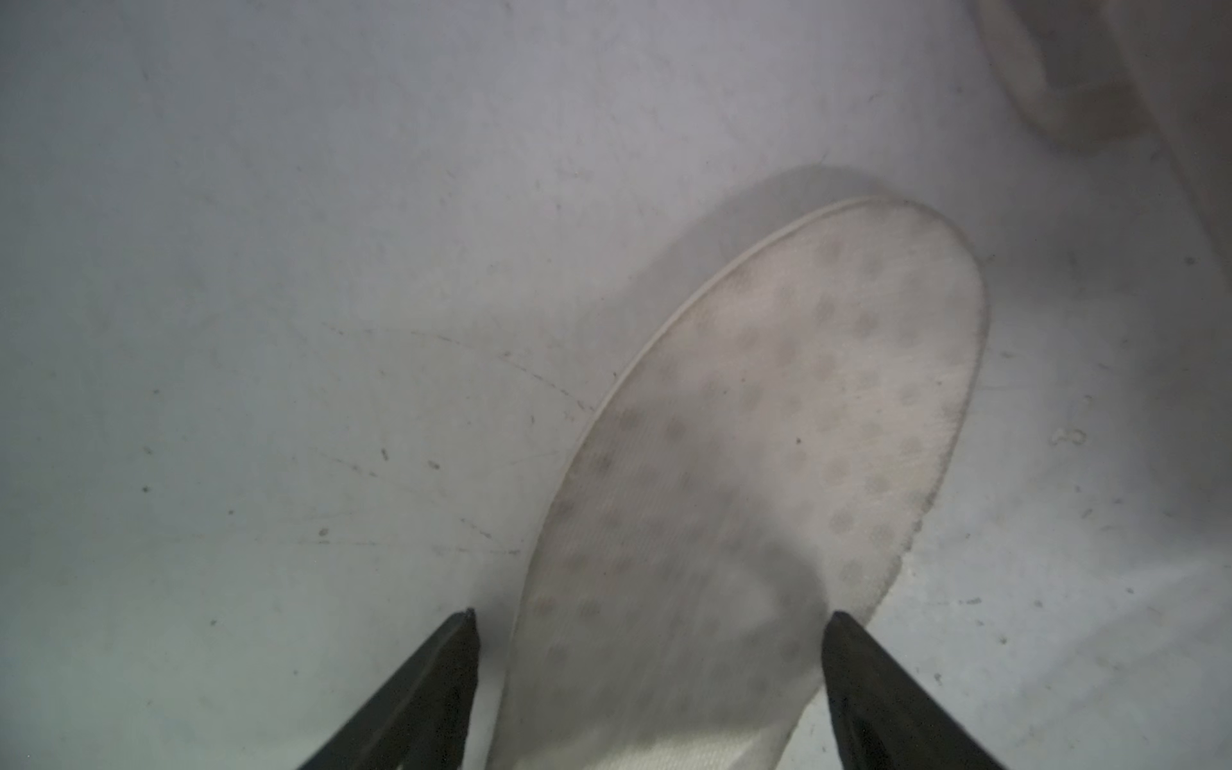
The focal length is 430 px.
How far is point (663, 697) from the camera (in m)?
0.093
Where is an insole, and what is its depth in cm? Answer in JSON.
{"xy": [767, 433], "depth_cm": 8.6}
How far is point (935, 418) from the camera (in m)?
0.089
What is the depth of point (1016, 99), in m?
0.085
